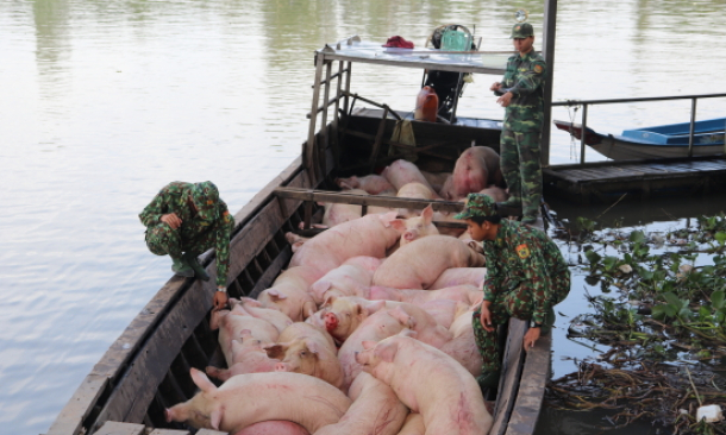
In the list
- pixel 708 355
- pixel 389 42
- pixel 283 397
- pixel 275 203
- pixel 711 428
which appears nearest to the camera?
pixel 283 397

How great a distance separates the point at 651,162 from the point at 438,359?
854cm

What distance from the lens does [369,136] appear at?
10.5 m

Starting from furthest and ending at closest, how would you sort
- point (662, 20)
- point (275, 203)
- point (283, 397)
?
point (662, 20) > point (275, 203) > point (283, 397)

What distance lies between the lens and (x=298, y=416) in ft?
14.1

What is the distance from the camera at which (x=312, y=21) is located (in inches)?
1298

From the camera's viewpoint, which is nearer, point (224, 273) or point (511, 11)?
point (224, 273)

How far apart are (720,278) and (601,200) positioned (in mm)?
3511

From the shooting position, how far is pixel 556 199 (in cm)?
1123

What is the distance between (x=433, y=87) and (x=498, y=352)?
25.3 ft

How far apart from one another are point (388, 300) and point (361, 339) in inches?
33.8

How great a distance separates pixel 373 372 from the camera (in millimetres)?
4512

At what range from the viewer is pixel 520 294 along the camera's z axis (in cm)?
462

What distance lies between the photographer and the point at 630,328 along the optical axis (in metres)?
7.14

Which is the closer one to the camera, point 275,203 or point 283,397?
point 283,397

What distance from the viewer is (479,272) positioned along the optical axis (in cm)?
639

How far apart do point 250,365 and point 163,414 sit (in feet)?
1.97

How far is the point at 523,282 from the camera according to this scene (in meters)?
4.64

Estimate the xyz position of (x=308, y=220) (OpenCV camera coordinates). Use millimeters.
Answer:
(-550, 30, 7848)

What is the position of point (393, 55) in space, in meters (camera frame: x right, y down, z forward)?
(0.34, -1.83, 8.73)

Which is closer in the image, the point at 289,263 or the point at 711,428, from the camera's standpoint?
the point at 711,428

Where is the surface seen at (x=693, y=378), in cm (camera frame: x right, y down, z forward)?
(267, 131, 626)

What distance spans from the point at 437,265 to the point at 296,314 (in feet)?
4.44
